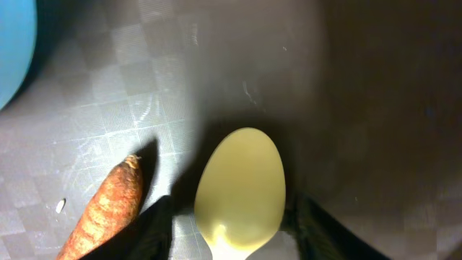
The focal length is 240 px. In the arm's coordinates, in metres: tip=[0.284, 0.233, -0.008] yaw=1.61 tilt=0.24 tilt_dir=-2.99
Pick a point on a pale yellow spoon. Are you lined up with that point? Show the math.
Pale yellow spoon: pixel (240, 202)
Going straight down, the gripper lands at: (228, 214)
Offset right in the image ≈ 0.005 m
Offset up in the image ≈ 0.015 m
Image right, in the arm's axes = (cos(yaw), sin(yaw)) = (cos(1.61), sin(1.61)) = (-0.039, 0.999)
Image up, in the arm's axes = (-sin(yaw), cos(yaw)) = (-0.999, -0.039)
Move = offset right * image right + offset up * image up = 0.005 * (-0.039, 0.999) + 0.015 * (-0.999, -0.039) = (-0.015, 0.004) m
Goal = tip + move = (0.284, 0.233) + (-0.015, 0.004) = (0.269, 0.237) m
Length of the move = sqrt((-0.015)^2 + 0.004^2) = 0.016 m
Lined up (within 0.02 m)? 0.016 < 0.02, so yes
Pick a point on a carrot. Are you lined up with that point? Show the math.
Carrot: pixel (112, 206)
Going straight down, the gripper lands at: (228, 214)
Offset right in the image ≈ -0.039 m
Offset up in the image ≈ 0.011 m
Image right, in the arm's axes = (cos(yaw), sin(yaw)) = (cos(1.61), sin(1.61)) = (-0.039, 0.999)
Image up, in the arm's axes = (-sin(yaw), cos(yaw)) = (-0.999, -0.039)
Move = offset right * image right + offset up * image up = -0.039 * (-0.039, 0.999) + 0.011 * (-0.999, -0.039) = (-0.009, -0.039) m
Goal = tip + move = (0.284, 0.233) + (-0.009, -0.039) = (0.275, 0.194) m
Length of the move = sqrt((-0.009)^2 + (-0.039)^2) = 0.040 m
Lined up (within 0.02 m)? 0.040 >= 0.02, so no
